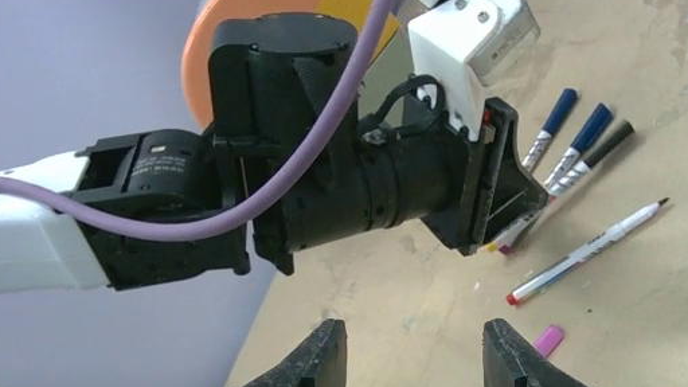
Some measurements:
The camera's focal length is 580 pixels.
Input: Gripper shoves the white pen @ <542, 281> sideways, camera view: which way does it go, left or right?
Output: Right
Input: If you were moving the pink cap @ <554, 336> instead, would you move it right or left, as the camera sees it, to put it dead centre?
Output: Left
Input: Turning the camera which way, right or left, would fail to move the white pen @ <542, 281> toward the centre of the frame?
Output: Left
